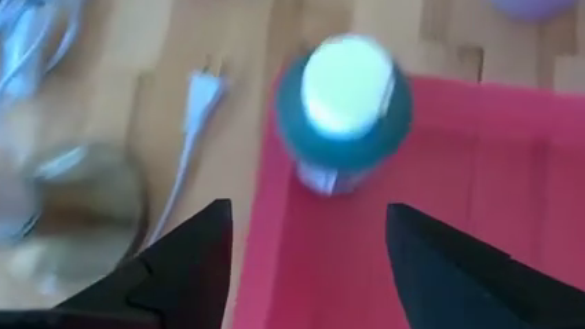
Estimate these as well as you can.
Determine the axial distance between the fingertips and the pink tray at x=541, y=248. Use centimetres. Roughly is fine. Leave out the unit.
13

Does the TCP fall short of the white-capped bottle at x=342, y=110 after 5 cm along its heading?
No.

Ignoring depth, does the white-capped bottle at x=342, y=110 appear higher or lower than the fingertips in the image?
Higher.

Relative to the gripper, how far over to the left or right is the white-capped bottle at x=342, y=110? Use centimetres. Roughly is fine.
right 1

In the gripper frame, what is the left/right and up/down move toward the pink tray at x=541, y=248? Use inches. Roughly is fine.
right 6, down 4

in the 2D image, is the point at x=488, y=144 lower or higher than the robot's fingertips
Higher.

